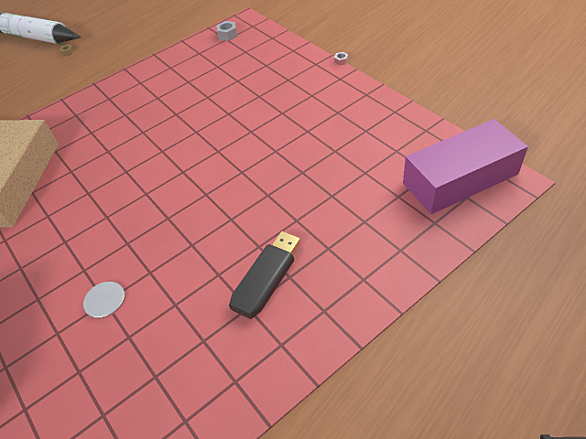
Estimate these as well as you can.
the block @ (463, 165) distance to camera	0.286 m
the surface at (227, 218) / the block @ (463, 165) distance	0.140 m
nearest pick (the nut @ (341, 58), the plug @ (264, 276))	The plug
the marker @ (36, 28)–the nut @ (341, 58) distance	0.274 m
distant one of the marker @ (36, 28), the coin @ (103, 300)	The marker
